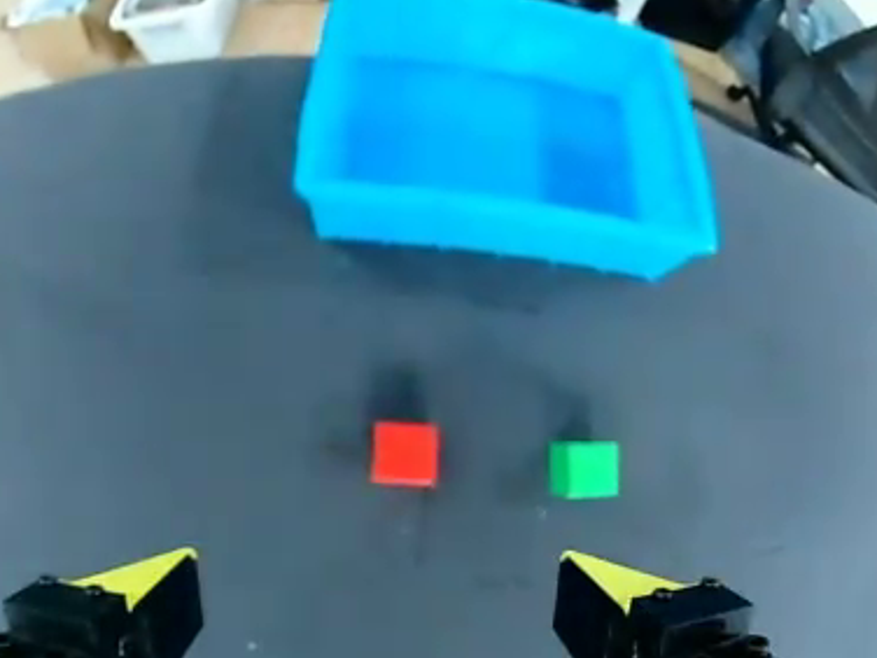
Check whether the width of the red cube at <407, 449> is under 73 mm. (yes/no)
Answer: yes
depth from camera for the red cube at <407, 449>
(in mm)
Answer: Somewhere near 244 mm.
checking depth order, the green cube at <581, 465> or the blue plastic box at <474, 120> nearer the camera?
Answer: It's the green cube.
